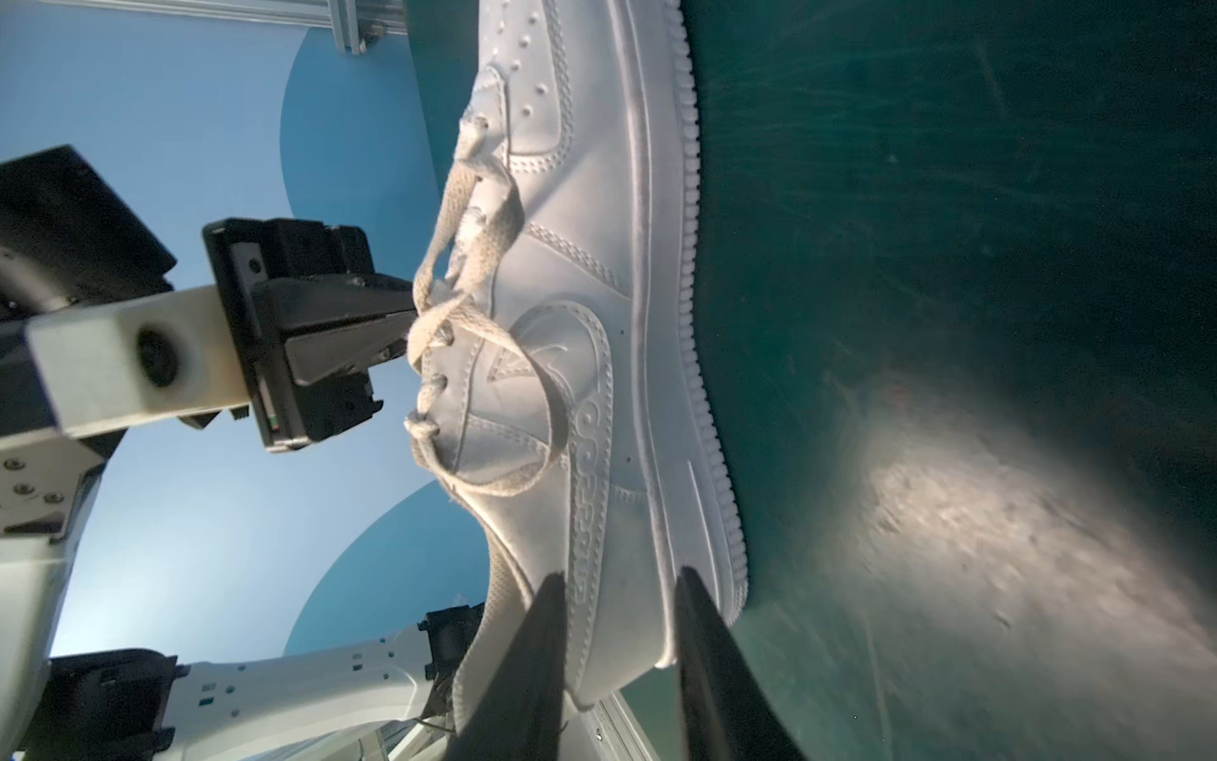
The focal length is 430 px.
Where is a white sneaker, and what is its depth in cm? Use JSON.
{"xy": [560, 423], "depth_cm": 13.2}
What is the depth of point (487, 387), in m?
0.133
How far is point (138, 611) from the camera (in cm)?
58.4
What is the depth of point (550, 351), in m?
0.132
